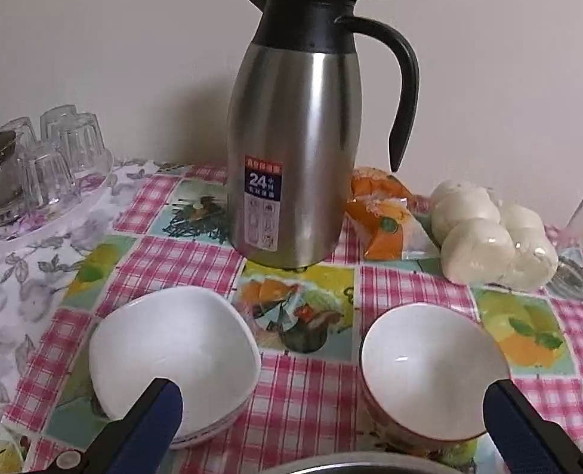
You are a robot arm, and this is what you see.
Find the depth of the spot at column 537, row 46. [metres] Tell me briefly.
Approximately 0.368 meters.

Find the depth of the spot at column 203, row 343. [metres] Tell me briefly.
0.272 meters or so.

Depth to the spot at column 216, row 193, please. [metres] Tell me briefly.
Roughly 0.468 meters from the viewpoint.

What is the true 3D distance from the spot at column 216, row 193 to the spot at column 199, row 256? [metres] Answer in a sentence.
They're about 0.121 meters apart.

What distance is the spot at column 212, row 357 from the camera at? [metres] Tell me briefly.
Around 0.272 meters.

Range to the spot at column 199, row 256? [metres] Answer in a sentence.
The camera is 0.374 meters from the spot at column 199, row 256.

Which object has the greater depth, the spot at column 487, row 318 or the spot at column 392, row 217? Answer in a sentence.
The spot at column 392, row 217 is farther.

